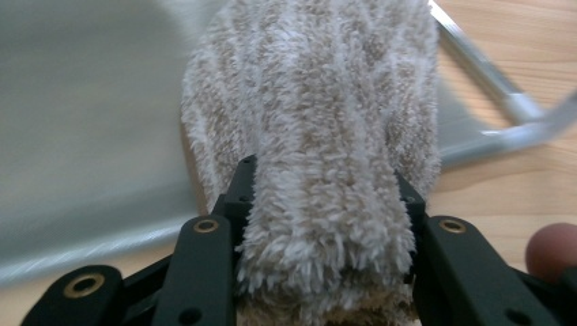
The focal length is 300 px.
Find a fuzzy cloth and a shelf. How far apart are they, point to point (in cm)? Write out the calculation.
Fuzzy cloth: at (320, 136), depth ≈ 8.0 cm
Shelf: at (82, 122), depth ≈ 15.1 cm
Gap across the image ≈ 11.5 cm
Depth gap = 15.1 − 8.0 = 7.1 cm
Total distance = √(gap across the image² + depth gap²) = √(11.5² + 7.1²) = 13.5 cm
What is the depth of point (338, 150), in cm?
7.8
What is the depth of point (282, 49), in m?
0.099
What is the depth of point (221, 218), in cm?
7.4
